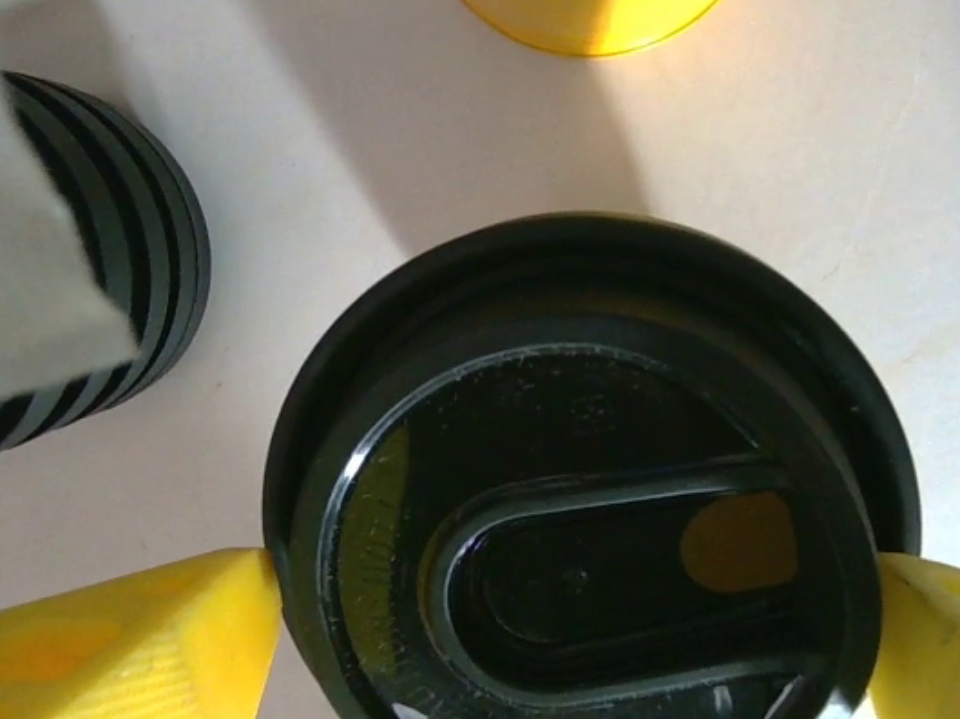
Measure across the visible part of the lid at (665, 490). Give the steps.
True span: about 8.3 cm
Edges: (267, 490), (913, 490)
Span in pixels = 913 - 267 = 646 px
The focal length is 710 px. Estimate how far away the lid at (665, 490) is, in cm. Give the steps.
Depth = focal length * true span / span in pixels = 710 * 8.3 / 646 = 9.1 cm
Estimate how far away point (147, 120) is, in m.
0.201
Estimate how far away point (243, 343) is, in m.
0.211
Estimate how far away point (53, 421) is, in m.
0.162
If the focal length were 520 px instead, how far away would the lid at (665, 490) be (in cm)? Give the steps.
Depth = focal length * true span / span in pixels = 520 * 8.3 / 646 = 6.7 cm
